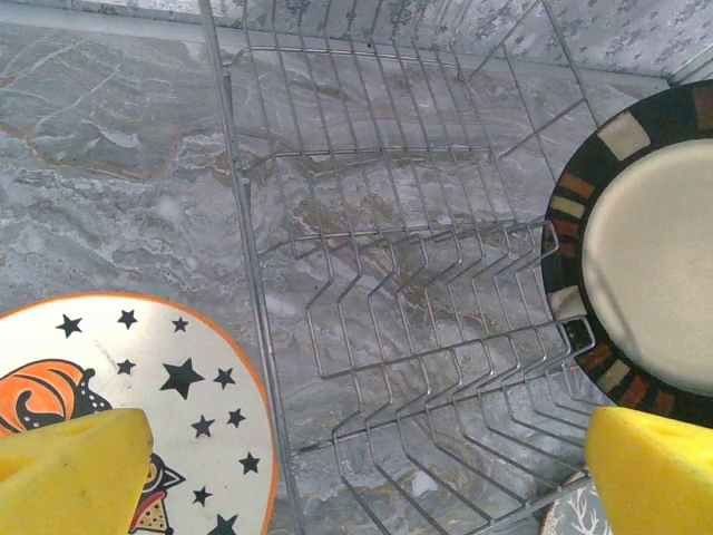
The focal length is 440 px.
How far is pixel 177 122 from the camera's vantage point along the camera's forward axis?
0.364 metres

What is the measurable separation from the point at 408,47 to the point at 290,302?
0.335m

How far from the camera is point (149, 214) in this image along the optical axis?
0.331 meters

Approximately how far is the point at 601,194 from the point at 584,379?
201mm

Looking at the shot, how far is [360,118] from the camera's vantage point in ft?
1.428

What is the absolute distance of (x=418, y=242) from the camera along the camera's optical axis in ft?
1.341

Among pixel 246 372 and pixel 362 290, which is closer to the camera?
pixel 246 372

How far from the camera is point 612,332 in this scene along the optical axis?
0.331 metres

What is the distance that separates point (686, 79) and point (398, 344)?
713 millimetres

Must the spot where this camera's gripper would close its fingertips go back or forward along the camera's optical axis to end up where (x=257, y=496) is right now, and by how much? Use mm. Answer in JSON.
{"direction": "forward", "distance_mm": 183}

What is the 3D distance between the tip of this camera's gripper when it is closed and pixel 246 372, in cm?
22.1

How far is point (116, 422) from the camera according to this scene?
0.272ft

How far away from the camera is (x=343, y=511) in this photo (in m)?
0.311

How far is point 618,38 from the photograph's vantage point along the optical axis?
594mm

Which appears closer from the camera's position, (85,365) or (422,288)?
(85,365)

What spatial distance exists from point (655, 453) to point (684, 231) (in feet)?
0.899

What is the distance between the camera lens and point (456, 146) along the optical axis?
0.470m

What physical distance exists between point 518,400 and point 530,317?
0.274ft

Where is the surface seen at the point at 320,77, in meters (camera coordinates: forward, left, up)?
(0.434, 0.042, 0.190)

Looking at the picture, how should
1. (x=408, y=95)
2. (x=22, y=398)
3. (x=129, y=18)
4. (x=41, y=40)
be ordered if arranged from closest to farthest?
1. (x=22, y=398)
2. (x=41, y=40)
3. (x=129, y=18)
4. (x=408, y=95)

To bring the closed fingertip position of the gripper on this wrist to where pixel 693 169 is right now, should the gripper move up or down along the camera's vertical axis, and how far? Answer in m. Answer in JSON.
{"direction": "up", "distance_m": 0.097}

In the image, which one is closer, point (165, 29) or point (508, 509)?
point (508, 509)

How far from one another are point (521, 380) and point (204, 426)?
27.6 cm

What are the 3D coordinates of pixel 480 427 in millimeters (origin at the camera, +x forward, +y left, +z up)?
(372, -101, -136)

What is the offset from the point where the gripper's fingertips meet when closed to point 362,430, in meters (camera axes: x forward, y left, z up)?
(0.242, 0.001, -0.090)

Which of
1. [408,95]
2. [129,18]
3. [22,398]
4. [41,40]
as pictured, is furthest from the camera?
[408,95]

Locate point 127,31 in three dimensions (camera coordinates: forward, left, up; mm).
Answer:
(376, 204, 206)
